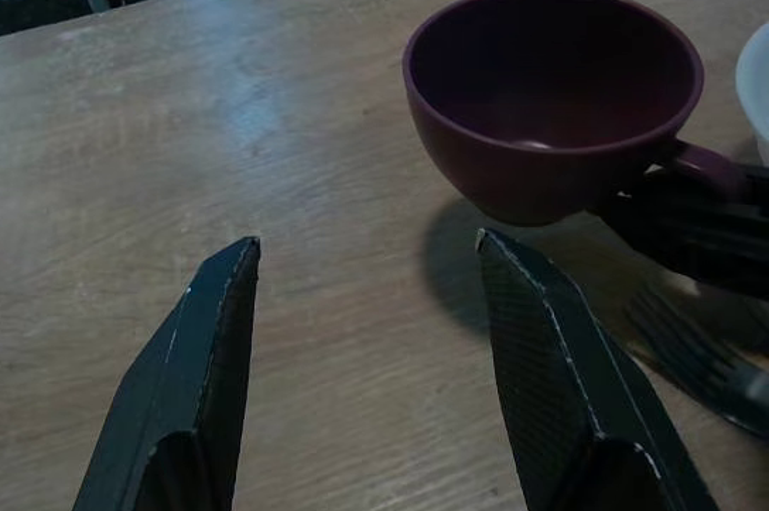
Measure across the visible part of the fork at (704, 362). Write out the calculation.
Physical size ≈ 1.9 cm
Edge pixels: (684, 392), (719, 342)
Size in the image = √((719 − 684)² + (392 − 342)²) = 61 px
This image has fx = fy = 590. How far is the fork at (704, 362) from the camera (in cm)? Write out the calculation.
Distance from the camera = focal length × physical size ÷ size in the image = 590 × 1.9 ÷ 61 = 18.4 cm
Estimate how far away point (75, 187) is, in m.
0.304
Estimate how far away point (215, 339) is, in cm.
7.5
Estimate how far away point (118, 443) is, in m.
0.065
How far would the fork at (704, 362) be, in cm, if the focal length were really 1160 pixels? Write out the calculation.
Distance from the camera = focal length × physical size ÷ size in the image = 1160 × 1.9 ÷ 61 = 36.1 cm
